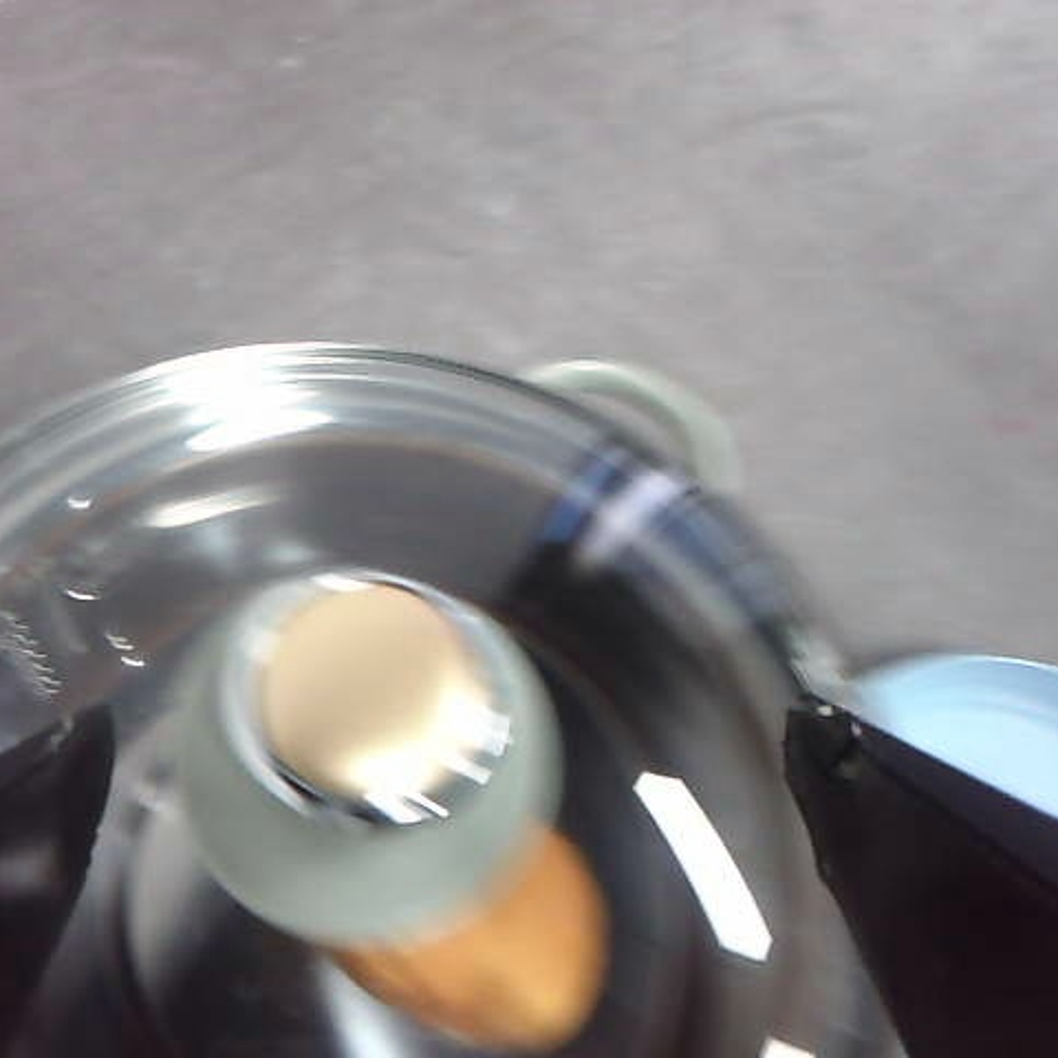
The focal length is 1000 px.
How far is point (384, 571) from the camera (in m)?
0.303
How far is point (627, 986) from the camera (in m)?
0.281
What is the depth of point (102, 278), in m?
0.461
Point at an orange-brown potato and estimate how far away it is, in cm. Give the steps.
Position in the image: (492, 968)
Opposite edges: (412, 1018), (604, 909)
Size in pixels = sqrt((604 - 412)^2 + (1018 - 909)^2) = 221 px
Real size: about 5.5 cm
Depth = focal length * real size / size in pixels = 1000 * 5.5 / 221 = 24.9 cm
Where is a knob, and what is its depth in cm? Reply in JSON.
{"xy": [375, 741], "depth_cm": 17.2}
